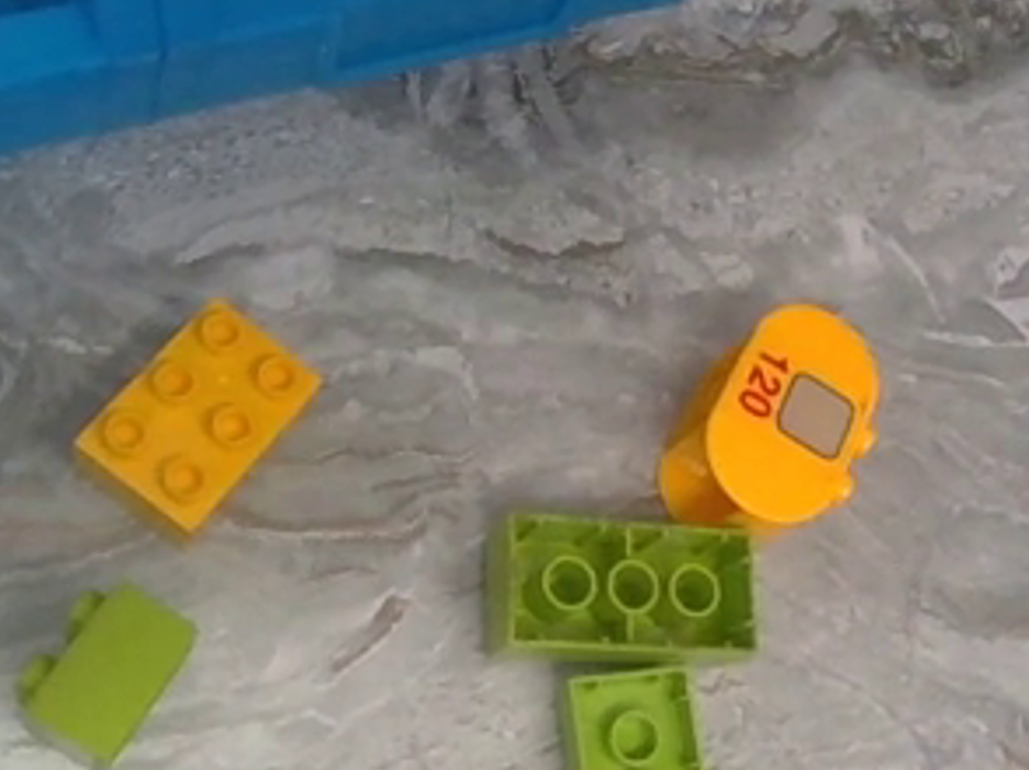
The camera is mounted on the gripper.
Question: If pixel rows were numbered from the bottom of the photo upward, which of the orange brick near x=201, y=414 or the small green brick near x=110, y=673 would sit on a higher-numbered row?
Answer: the orange brick

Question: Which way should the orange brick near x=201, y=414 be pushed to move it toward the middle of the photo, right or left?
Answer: right

